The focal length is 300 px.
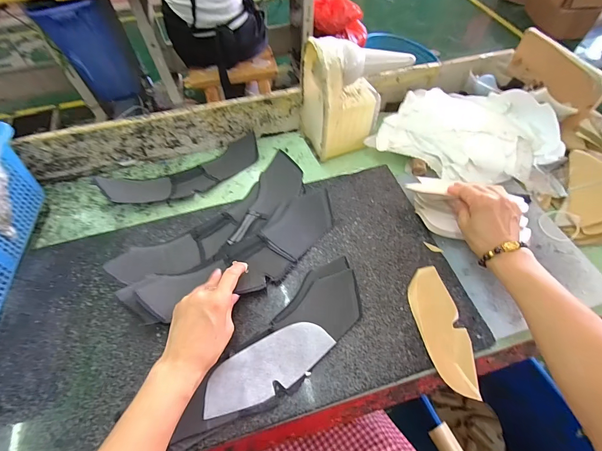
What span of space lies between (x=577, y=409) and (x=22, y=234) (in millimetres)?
749

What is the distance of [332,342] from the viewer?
1.227 feet

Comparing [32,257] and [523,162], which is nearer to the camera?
[32,257]

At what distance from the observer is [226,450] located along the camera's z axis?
1.209ft

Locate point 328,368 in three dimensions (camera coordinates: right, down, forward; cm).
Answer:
(3.4, 17.7, 37.3)

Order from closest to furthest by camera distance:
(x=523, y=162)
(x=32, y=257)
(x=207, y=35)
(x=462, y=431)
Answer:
(x=32, y=257) < (x=523, y=162) < (x=462, y=431) < (x=207, y=35)

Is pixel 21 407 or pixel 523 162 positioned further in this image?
pixel 523 162

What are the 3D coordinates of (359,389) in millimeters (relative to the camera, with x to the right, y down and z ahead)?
(70, 197, 361)

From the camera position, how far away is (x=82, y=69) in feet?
4.907

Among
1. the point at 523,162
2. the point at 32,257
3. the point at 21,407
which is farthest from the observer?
the point at 523,162

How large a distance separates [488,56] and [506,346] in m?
0.599

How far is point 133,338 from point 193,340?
14.1 centimetres

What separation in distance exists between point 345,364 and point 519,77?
2.271 ft

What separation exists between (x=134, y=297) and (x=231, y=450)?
0.224 meters

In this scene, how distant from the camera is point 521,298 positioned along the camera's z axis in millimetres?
345

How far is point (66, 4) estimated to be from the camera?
1.269 metres

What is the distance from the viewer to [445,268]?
441 millimetres

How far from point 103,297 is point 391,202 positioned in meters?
0.468

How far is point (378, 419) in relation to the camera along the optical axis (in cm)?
48.4

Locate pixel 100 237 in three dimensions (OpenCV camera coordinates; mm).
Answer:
(-327, 20, 492)

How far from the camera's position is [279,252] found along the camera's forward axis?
0.444 m

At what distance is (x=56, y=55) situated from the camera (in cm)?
142.8

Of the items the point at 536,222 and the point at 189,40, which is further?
the point at 189,40
